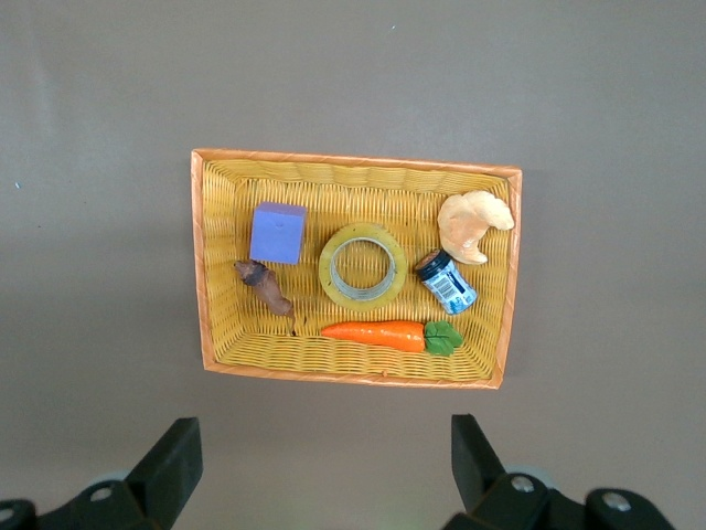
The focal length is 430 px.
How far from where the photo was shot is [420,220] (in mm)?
570

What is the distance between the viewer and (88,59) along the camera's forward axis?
544 mm

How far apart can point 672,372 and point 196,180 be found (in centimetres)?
70.4

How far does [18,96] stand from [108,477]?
0.565 meters

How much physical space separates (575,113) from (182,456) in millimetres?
592

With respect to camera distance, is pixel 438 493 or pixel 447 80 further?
pixel 438 493

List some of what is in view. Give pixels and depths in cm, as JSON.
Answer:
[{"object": "small can", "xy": [447, 283], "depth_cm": 54.6}, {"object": "purple cube", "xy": [277, 232], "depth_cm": 52.1}]

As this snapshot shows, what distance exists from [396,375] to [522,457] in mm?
263

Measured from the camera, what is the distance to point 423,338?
0.571m

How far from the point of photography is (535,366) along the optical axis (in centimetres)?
61.6

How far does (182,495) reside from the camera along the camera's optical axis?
5.25 inches

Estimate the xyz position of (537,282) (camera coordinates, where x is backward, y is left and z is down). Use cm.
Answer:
(-59.1, -25.3, 2.1)

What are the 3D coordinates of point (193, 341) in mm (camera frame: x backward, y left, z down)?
(-617, 235, 109)

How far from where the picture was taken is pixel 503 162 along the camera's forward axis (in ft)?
1.838

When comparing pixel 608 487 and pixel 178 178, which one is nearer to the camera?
pixel 178 178

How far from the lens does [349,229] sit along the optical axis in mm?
538

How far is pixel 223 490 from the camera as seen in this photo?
666 millimetres

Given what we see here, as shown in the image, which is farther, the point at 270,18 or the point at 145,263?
the point at 145,263
